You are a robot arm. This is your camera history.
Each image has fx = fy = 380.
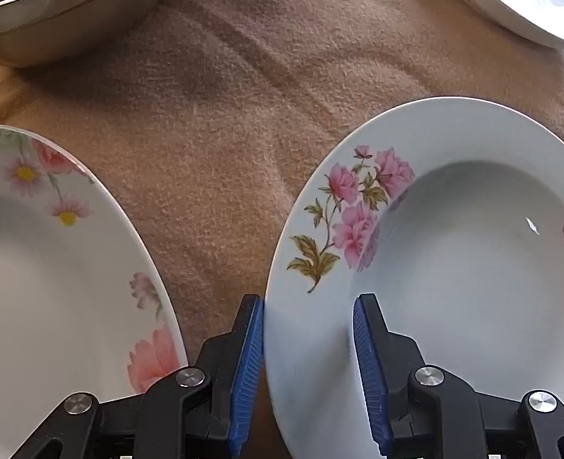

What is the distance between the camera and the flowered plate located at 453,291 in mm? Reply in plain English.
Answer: Depth: 151 millimetres.
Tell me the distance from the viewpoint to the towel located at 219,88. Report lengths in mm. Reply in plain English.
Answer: The towel located at 219,88 sits about 160 millimetres away.
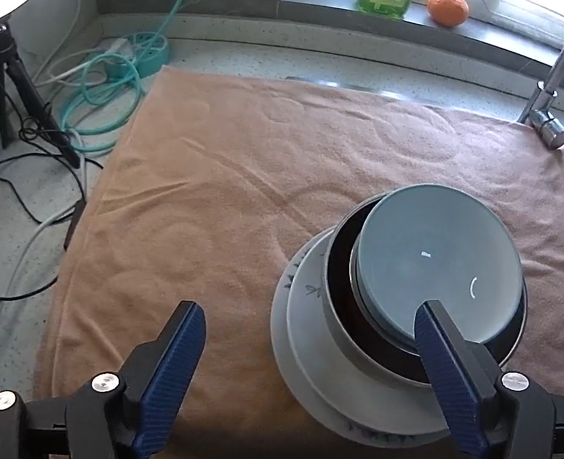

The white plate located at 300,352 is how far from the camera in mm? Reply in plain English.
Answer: Estimated at 243 millimetres.
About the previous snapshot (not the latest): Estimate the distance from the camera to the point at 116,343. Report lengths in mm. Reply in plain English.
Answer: 121 millimetres or so.
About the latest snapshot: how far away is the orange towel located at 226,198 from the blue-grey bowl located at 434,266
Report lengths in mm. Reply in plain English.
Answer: Just about 221 millimetres.
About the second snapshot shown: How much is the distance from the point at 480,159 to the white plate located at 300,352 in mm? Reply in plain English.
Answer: Around 354 millimetres, point to point.
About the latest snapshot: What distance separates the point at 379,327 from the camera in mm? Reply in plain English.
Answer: The depth is 194 millimetres.
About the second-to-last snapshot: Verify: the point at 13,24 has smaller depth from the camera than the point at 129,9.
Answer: Yes
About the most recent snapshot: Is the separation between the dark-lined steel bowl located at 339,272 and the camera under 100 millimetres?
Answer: No
